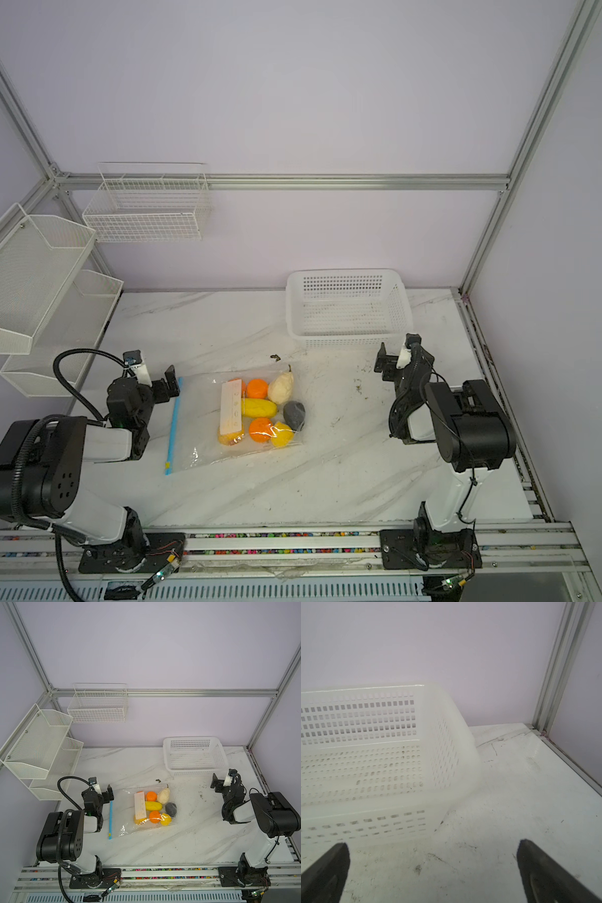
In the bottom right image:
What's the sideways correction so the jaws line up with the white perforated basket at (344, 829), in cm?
6.9cm to the left, more or less.

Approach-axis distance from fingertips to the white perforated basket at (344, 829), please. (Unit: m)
0.041m more.

